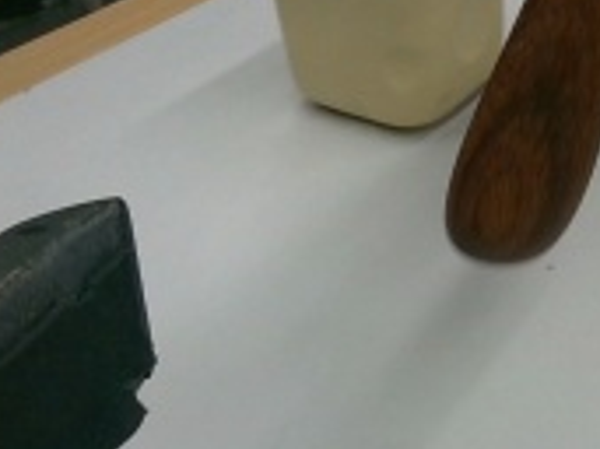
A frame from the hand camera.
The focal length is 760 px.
depth from camera for the surface at (359, 159)
Tell me briefly.

0.331 meters from the camera.

Work out how far the surface at (328, 363) is from the camera's viewpoint. Tell me briefly.

About 0.244 meters from the camera.

What distance separates the surface at (503, 408) from the surface at (328, 363)? Tell me briefly.

Around 0.058 meters.

Estimate the true distance between the surface at (457, 331) and the surface at (359, 159). Tell me briefly.

Just about 0.111 meters.

What's the depth of the surface at (584, 138) in this frame? Tell me briefly.

Roughly 0.127 meters from the viewpoint.

Camera distance of the surface at (457, 331)? Tell me briefly.

The camera is 0.244 meters from the surface at (457, 331).

